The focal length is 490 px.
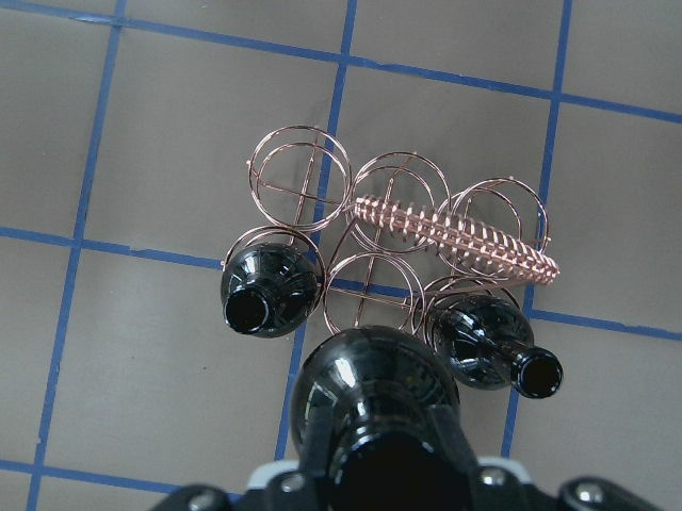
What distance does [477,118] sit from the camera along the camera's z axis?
0.54 metres

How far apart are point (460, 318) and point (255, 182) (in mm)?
270

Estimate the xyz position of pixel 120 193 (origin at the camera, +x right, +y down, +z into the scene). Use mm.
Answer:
(-239, -63, 520)

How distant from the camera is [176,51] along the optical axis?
20.67 inches

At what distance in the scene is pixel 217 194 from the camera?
1.721ft

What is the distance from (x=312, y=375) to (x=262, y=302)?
8.2 cm

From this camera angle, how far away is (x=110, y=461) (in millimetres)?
514

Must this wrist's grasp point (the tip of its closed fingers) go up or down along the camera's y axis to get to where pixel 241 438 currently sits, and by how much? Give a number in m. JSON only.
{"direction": "down", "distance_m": 0.137}

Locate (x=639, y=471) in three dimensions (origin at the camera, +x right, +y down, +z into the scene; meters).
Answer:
(0.322, 0.241, 0.538)

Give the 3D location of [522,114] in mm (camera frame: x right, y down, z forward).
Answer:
(193, -152, 540)

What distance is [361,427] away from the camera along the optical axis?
0.13 metres

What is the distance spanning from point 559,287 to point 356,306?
22.4 centimetres

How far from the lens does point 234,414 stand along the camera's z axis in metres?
0.52

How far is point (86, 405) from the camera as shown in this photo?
514 mm

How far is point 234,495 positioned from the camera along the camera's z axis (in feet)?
1.70

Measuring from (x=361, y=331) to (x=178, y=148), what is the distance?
390 millimetres

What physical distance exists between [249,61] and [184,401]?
369mm

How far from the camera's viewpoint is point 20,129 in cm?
51.6

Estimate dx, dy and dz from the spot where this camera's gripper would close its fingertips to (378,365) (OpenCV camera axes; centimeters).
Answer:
(0.1, -1.7, 2.6)

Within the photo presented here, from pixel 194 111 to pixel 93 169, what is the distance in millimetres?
123

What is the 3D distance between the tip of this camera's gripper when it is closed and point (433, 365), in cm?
4.9

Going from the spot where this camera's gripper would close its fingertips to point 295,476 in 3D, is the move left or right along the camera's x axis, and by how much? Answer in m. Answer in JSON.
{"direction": "left", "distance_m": 0.023}
